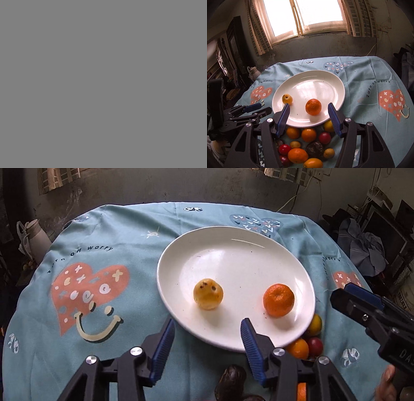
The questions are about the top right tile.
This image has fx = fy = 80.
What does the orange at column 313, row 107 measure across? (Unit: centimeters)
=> My estimate is 4.5 centimeters.
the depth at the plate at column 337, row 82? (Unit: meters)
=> Around 0.272 meters.
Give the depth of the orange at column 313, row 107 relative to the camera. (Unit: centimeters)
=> 20.3 centimeters from the camera.
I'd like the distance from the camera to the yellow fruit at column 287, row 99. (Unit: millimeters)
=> Approximately 259 millimeters.
